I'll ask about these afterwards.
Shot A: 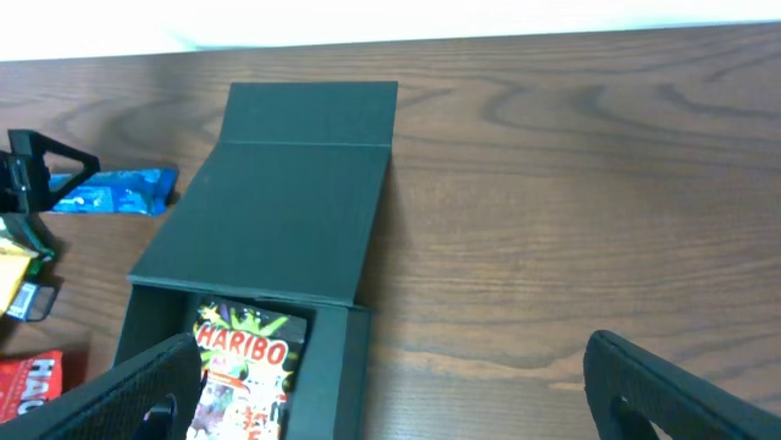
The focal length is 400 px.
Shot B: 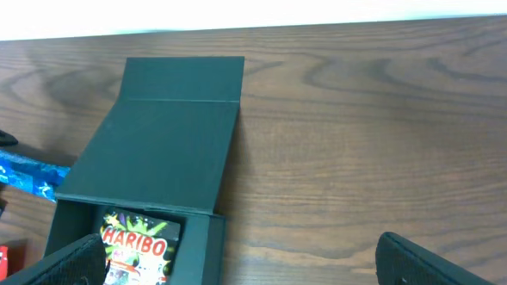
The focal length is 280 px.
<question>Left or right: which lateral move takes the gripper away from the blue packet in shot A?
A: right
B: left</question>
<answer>A: right</answer>
